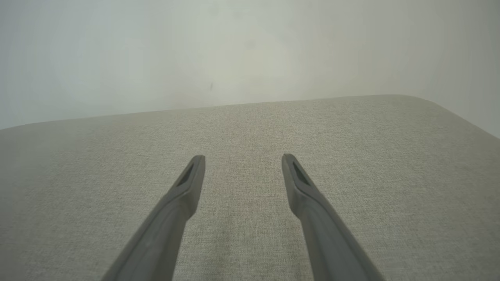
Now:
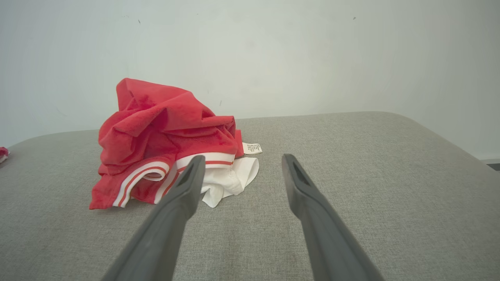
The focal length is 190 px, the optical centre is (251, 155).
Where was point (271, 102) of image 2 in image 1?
[270, 84]
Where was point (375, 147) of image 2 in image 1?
[407, 142]
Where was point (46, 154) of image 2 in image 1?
[2, 153]
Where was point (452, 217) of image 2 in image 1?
out of view
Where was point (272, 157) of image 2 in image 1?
[272, 157]
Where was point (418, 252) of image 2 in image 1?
out of view
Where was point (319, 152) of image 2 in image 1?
[334, 149]
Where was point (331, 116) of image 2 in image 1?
[343, 101]
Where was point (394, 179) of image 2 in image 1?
[439, 189]
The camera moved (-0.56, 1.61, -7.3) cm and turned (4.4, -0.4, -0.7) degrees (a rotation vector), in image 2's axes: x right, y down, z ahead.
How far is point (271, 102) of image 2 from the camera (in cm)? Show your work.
Match in image 1: (270, 84)
Lens distortion: small
With the camera's turn undone = (270, 84) rotated by (-4.4, 0.4, 0.7) degrees = (272, 100)
Shift in y = 100 - 102 = -2 px, too small to triangulate
Estimated depth ≈ 60.3 cm
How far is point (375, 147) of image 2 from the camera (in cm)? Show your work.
Match in image 1: (407, 142)
Lens distortion: small
With the camera's turn undone = (407, 142) rotated by (-4.4, 0.4, 0.7) degrees = (409, 158)
Shift in x = 409 - 375 = 34 px
Pixels from centre = 409 - 251 = 158 px
Depth = (focal length · move right - pixels from centre · move ahead) / shift = (190 · (-0.56) - 158 · (-7.3)) / 34 = (-106.4 - (-1153.4)) / 34 = 1047 / 34 = 30.8 cm
